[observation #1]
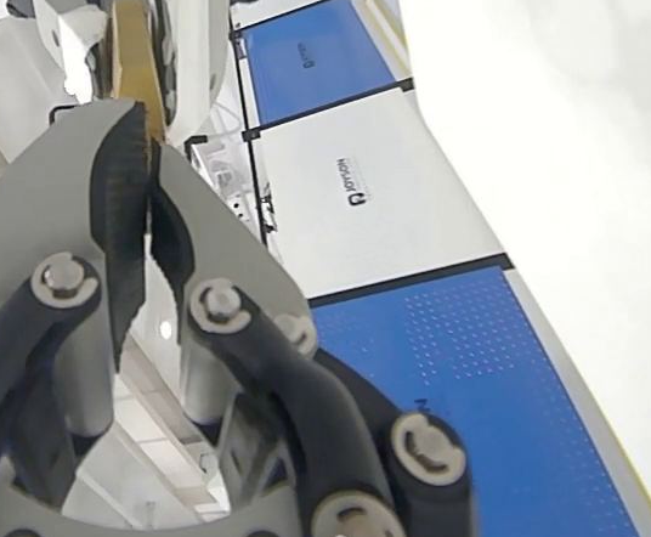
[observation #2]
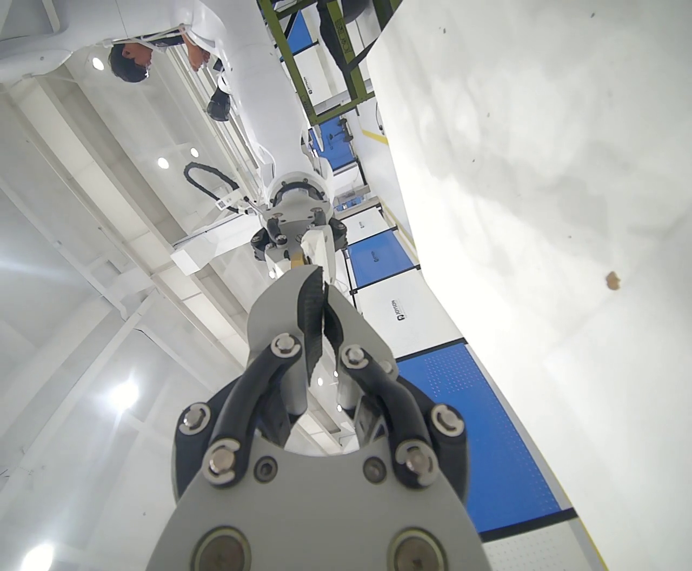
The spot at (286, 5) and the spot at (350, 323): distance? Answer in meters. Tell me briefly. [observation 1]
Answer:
Roughly 2.97m in a straight line.
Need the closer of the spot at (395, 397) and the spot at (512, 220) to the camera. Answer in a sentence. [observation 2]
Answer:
It's the spot at (395, 397).
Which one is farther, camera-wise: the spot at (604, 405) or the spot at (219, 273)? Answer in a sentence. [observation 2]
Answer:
The spot at (219, 273) lies farther out.
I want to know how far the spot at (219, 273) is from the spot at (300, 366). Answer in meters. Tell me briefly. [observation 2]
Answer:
About 4.86m, straight-line.
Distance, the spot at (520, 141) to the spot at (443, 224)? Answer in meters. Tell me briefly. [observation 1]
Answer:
~2.59m
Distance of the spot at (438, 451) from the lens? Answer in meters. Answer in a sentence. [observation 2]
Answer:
Its depth is about 0.07m.
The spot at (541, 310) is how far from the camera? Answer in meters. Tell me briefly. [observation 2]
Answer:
About 0.25m.
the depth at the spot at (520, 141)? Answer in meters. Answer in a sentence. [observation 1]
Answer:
That's 0.47m.
